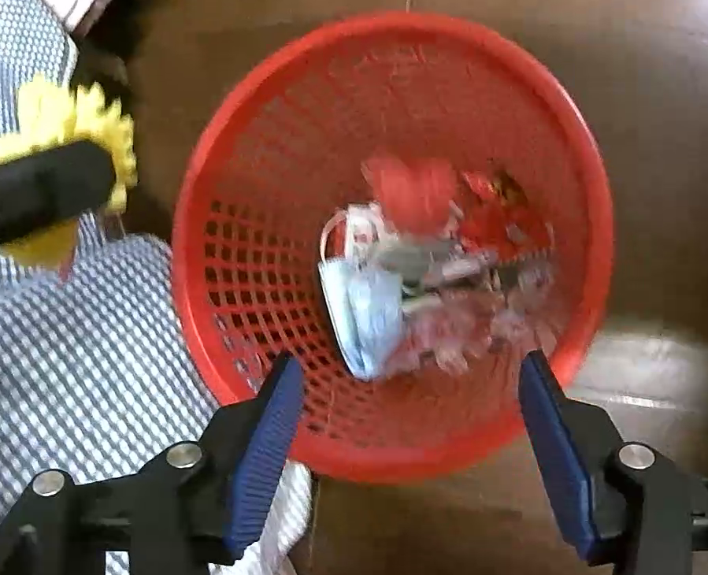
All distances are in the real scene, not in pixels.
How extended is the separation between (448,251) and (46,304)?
0.227 meters

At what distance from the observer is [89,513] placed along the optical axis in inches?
2.70

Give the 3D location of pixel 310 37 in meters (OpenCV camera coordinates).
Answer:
(-0.024, -0.120, 0.213)

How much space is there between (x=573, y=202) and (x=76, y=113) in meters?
0.180

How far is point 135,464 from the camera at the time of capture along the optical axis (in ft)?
0.651

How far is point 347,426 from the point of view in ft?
0.763

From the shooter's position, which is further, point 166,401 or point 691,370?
point 691,370

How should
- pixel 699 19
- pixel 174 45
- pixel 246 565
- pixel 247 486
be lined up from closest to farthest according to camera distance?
pixel 247 486 → pixel 246 565 → pixel 699 19 → pixel 174 45

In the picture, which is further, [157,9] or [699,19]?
[157,9]

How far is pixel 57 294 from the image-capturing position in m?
0.205

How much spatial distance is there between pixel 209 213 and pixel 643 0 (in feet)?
1.236

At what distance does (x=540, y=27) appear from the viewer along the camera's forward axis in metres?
0.337

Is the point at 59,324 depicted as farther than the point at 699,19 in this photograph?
No

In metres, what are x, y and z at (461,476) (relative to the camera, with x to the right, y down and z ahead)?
(0.080, 0.150, 0.356)

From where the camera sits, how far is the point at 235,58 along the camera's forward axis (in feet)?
1.517

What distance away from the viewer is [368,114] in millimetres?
270

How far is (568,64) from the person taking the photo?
1.080 feet

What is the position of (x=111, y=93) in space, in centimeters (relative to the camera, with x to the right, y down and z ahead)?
(-31.7, -23.5, 53.0)

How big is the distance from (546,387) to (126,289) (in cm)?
21.3

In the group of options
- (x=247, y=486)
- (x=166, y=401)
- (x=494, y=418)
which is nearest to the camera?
(x=247, y=486)

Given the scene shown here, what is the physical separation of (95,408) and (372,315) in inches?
6.48

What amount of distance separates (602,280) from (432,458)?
94 mm

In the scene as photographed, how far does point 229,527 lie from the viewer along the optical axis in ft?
0.220
